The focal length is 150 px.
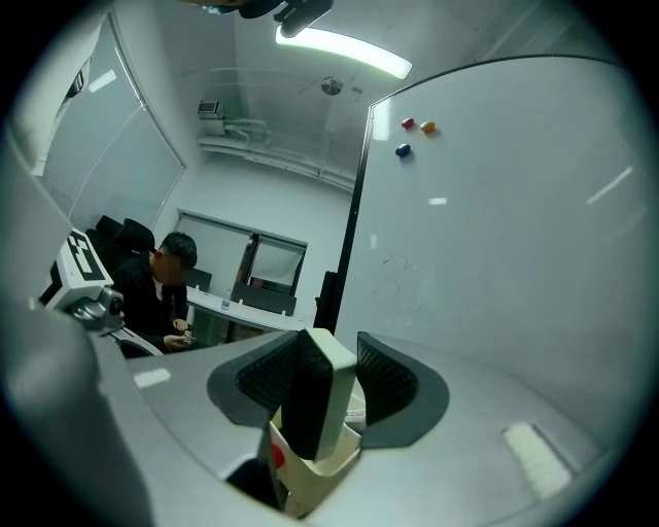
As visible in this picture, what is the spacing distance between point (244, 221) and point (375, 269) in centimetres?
223.2

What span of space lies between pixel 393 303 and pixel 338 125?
253.5 centimetres

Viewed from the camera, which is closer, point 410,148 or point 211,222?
point 410,148

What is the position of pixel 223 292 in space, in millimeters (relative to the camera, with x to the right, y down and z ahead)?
(-1443, 441, 1826)

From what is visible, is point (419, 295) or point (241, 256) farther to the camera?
point (241, 256)

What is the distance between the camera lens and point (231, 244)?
1.937m

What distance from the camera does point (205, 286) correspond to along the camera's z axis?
5.379 feet

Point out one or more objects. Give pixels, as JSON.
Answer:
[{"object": "white-backed black felt block eraser", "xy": [310, 407]}, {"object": "cream plastic whiteboard box", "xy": [314, 477]}]

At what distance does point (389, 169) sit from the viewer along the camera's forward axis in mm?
252

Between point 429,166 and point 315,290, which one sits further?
point 315,290

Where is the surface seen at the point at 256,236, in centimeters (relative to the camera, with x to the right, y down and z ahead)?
(-107.9, -34.9, 211.7)

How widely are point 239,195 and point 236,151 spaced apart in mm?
670

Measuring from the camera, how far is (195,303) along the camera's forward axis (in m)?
1.129

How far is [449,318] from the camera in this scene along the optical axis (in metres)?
0.129

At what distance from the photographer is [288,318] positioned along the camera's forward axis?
1725mm

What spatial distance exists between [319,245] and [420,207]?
6.580 feet

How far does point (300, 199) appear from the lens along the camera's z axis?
218.0cm

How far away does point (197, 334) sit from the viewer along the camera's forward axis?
1.346 metres
